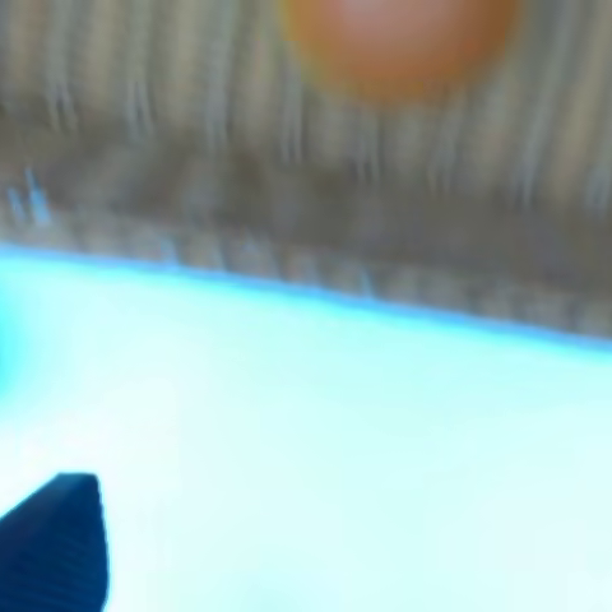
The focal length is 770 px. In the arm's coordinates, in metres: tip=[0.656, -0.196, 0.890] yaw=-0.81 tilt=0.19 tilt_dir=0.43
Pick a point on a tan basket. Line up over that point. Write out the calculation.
Tan basket: pixel (566, 196)
Where the gripper would land: (324, 306)
Gap right in the image ≈ 0.078 m
Gap up in the image ≈ 0.039 m
Image right, in the arm's axes = (cos(yaw), sin(yaw)) = (cos(-0.81), sin(-0.81)) = (0.689, -0.724)
Image up, in the arm's axes = (-sin(yaw), cos(yaw)) = (0.724, 0.689)
Move = gap right × image right + gap up × image up = 0.078 × (0.689, -0.724) + 0.039 × (0.724, 0.689) = (0.082, -0.030) m
Goal = tip + move = (0.656, -0.196) + (0.082, -0.030) = (0.738, -0.226) m
Length of the move = √(0.082² + (-0.030)²) = 0.087 m
Lined up to begin with (within 0.02 m)? 0.087 ≥ 0.02, so no
